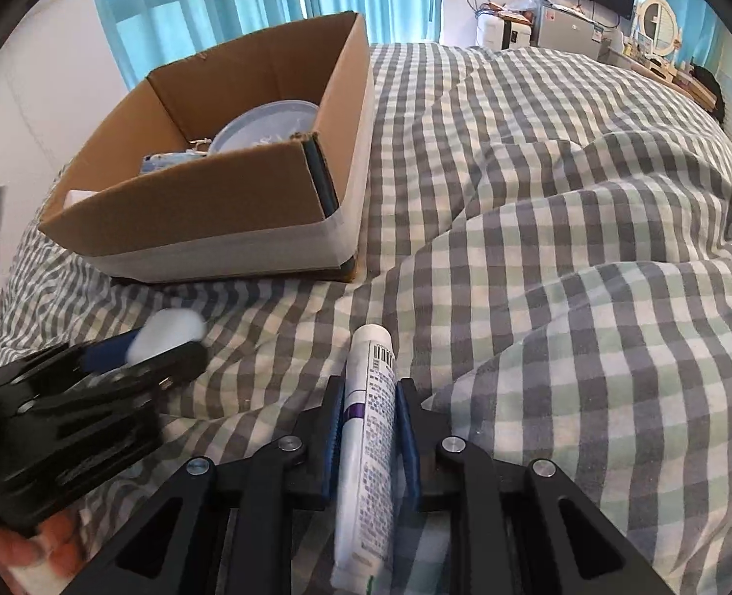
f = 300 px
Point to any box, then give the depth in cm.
(x=214, y=214), 11.6 centimetres
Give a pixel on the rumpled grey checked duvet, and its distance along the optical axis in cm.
(x=567, y=272), 12.5 centimetres
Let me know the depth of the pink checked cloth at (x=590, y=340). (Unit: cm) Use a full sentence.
I don't see the pink checked cloth anywhere in the frame.
